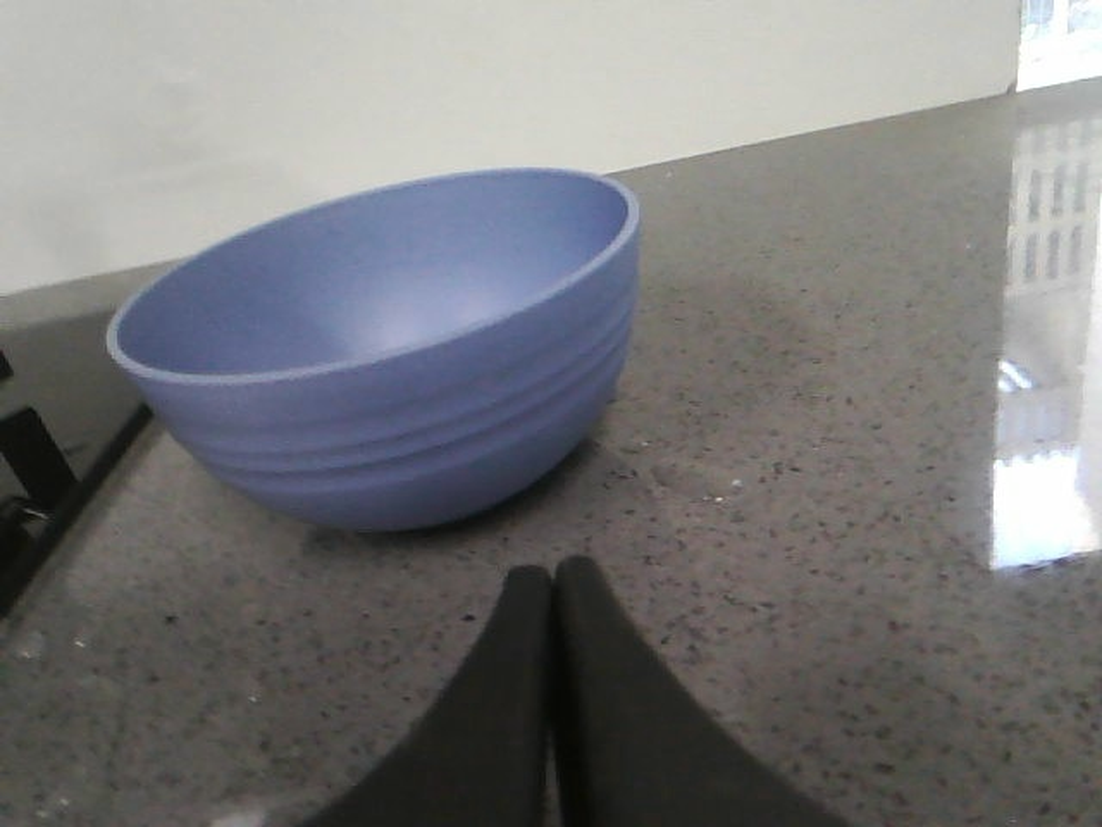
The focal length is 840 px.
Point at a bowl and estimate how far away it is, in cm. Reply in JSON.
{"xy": [381, 360], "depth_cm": 18.2}
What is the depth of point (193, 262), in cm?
27.4
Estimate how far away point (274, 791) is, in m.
0.177
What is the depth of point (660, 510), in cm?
23.2
